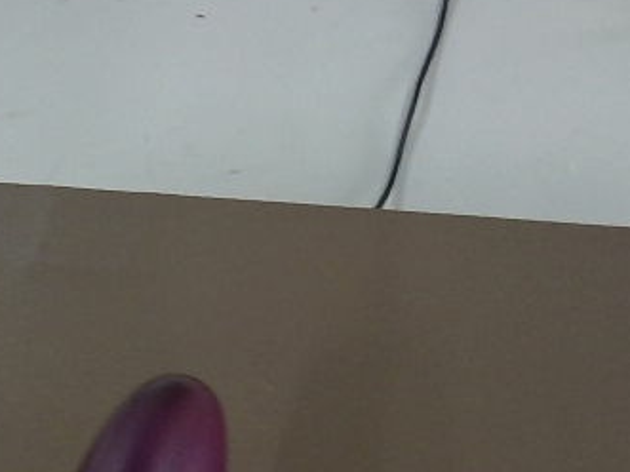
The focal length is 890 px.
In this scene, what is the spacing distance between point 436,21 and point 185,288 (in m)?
0.220

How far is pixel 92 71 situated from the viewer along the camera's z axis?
46.5 cm

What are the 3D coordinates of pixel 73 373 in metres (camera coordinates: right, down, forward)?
(-0.081, 0.046, 0.288)

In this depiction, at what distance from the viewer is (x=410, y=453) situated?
261 millimetres

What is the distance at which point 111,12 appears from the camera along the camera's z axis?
19.07 inches

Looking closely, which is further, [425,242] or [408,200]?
[408,200]

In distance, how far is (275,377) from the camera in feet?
0.914

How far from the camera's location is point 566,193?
39.4 cm

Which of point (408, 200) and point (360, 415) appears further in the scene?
point (408, 200)

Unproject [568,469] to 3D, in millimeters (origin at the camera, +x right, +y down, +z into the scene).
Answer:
(72, 67, 253)

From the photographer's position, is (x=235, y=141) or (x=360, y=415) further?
(x=235, y=141)

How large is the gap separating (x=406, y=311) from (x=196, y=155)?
18.0cm

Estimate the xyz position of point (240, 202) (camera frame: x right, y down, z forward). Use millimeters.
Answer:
(-26, -12, 314)

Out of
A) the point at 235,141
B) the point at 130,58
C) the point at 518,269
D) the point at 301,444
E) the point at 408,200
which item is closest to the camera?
the point at 301,444

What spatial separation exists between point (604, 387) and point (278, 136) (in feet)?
0.706

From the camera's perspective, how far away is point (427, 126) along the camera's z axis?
421mm

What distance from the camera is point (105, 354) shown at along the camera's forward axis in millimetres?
290

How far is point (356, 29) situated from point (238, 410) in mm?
244

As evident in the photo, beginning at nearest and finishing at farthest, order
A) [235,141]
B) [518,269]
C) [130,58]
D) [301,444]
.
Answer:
[301,444] → [518,269] → [235,141] → [130,58]

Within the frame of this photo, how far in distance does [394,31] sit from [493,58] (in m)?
0.051

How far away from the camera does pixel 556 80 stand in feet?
1.393

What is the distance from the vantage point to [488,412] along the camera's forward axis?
0.265 m

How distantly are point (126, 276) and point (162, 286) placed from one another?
0.046 ft
